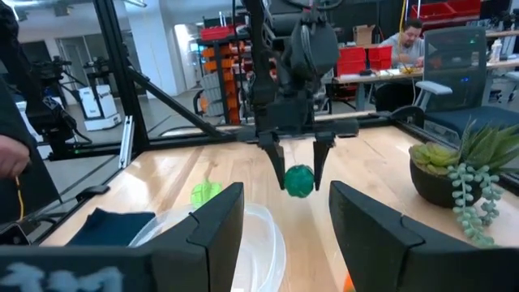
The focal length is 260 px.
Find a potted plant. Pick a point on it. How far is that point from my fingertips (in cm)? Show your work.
Where the fingertips would meet: at (286, 191), depth ≈ 10.9 cm
Potted plant: at (455, 173), depth ≈ 33.7 cm
Forward = object depth - fingertip depth = 33.7 - 10.9 = 22.8 cm
Right of the fingertips ≈ 24.2 cm
Down from the fingertips ≈ 1.6 cm
Total distance = √(forward² + right² + down²) = √(22.8² + 24.2² + 1.6²) = 33.3 cm
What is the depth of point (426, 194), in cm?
38.0
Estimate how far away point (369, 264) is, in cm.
7.3
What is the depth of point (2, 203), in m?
1.805
